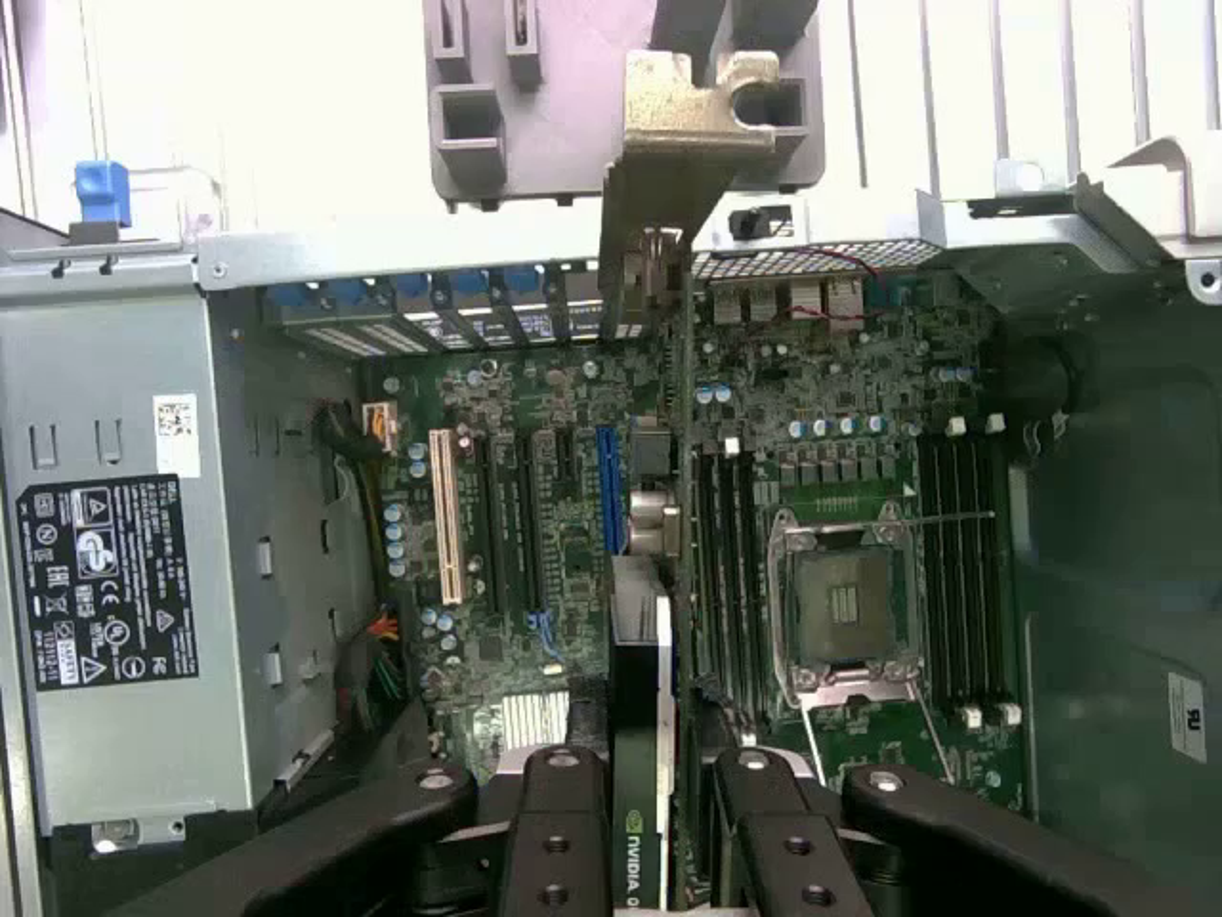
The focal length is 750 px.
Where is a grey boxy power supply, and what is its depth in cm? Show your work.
Position in the image: (134, 575)
Edges: (182, 256), (191, 814)
Apparent size = sqrt((191 - 182)^2 + (814 - 256)^2) = 558 px
Physical size ≈ 17.4 cm
Depth = focal length * physical size / apparent size = 750 * 17.4 / 558 = 23.4 cm
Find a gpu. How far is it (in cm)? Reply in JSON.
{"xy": [659, 667], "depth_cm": 13.1}
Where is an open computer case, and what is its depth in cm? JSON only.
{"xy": [1127, 381], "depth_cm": 30.2}
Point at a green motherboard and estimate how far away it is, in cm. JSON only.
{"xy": [554, 554], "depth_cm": 38.2}
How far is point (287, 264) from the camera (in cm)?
22.8
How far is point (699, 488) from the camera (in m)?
0.381
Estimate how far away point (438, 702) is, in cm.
37.7
